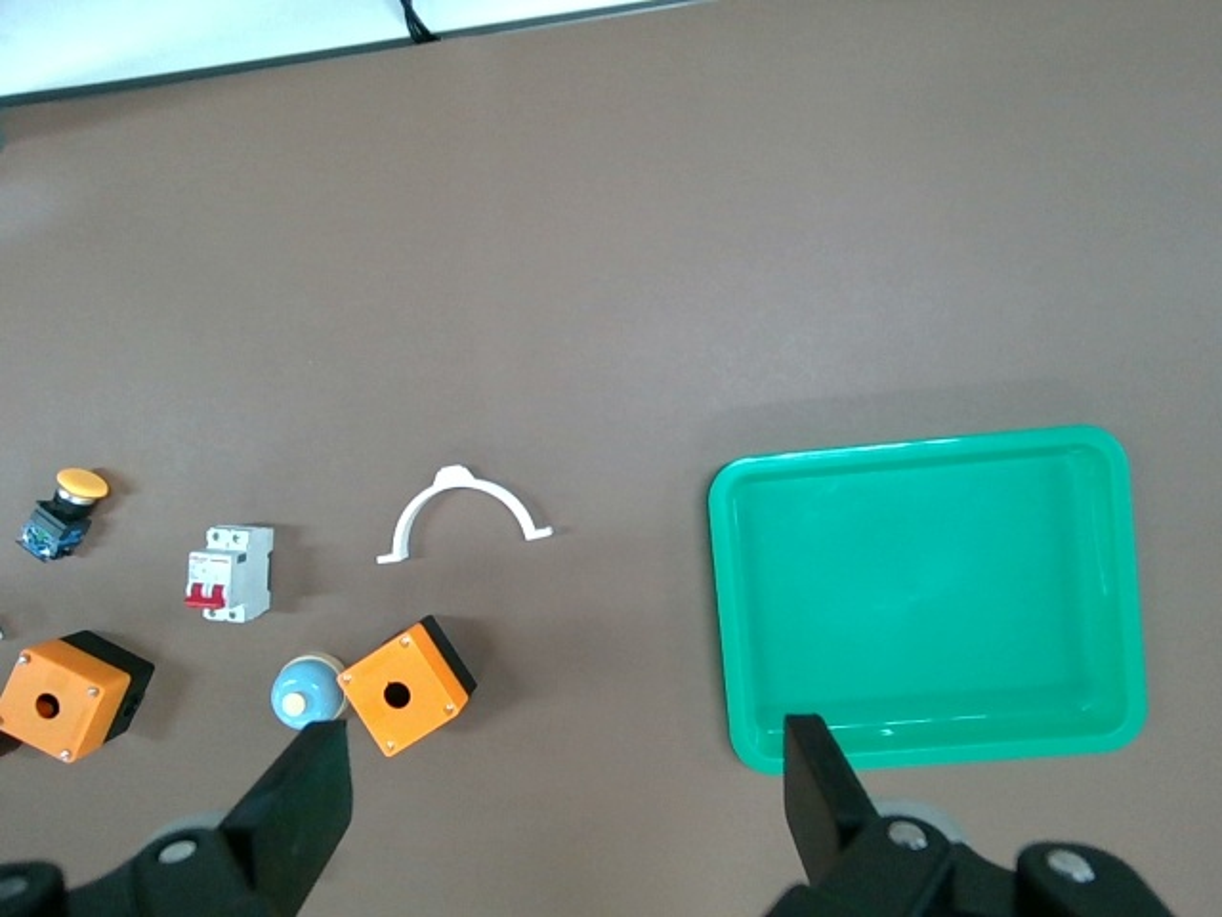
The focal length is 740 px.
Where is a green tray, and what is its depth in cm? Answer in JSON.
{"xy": [930, 593], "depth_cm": 61.9}
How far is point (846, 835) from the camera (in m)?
0.11
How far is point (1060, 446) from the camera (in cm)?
58.4
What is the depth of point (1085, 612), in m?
0.61
